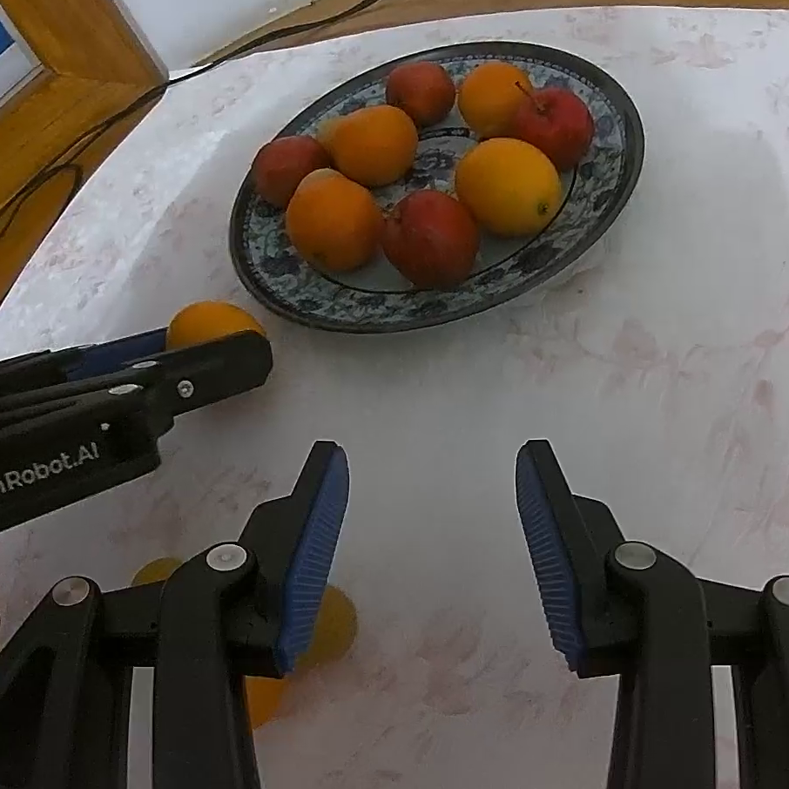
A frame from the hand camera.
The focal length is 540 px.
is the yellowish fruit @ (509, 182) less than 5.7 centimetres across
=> yes
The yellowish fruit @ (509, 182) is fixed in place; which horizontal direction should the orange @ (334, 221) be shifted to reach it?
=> right
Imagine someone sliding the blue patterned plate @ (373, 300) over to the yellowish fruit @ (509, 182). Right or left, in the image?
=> right
